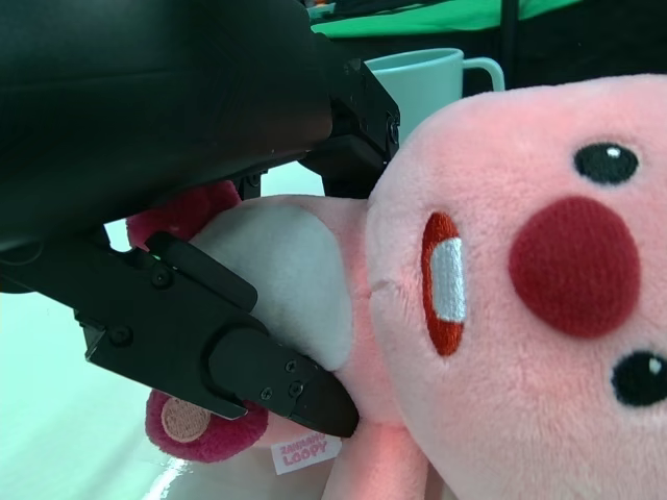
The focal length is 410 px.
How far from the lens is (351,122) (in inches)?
4.64

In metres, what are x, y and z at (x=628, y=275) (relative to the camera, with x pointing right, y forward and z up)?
(0.045, 0.064, -0.004)

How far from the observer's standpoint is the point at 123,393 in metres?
0.185

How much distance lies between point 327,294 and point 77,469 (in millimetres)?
129

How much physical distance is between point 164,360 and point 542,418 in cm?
7.2

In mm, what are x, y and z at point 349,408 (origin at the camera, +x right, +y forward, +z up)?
(3, 110, -43)

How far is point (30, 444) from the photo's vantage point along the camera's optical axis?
0.546ft

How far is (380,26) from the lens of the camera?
2.621ft

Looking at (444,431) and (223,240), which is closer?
(444,431)

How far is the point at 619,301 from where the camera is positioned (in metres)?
0.064

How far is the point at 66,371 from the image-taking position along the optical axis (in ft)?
0.655

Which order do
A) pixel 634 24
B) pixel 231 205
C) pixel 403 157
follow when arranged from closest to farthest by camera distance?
pixel 403 157
pixel 231 205
pixel 634 24

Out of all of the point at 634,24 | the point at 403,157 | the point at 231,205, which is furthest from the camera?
the point at 634,24

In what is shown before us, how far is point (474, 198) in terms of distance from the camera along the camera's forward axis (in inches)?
3.03

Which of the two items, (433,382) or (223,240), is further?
(223,240)

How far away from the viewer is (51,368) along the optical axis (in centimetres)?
20.3

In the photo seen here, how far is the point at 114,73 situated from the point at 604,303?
80 mm

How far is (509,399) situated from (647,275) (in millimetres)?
29

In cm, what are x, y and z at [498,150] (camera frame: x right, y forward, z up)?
(3.1, 8.1, 2.0)

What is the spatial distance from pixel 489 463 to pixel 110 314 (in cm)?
7.6

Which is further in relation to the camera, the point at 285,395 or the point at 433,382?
the point at 285,395

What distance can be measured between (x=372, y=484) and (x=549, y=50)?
2.253 feet

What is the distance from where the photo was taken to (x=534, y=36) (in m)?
0.614
